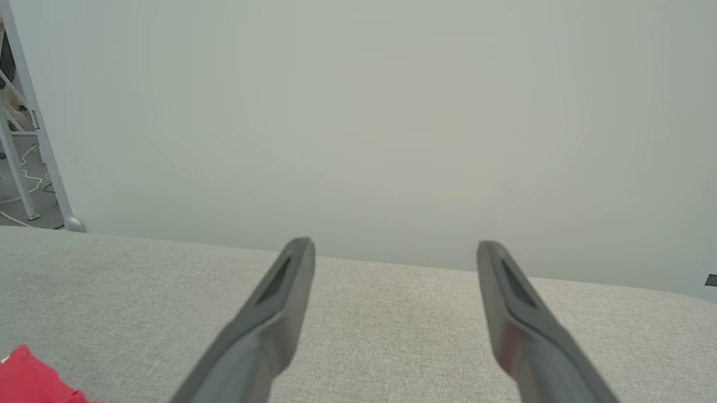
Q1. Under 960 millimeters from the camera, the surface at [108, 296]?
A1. yep

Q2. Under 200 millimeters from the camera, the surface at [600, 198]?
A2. nope

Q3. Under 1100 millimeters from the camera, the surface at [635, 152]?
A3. yep

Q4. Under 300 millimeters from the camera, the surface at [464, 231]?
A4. nope

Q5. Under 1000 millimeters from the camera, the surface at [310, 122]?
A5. yep

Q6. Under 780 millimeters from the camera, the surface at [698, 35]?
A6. yep

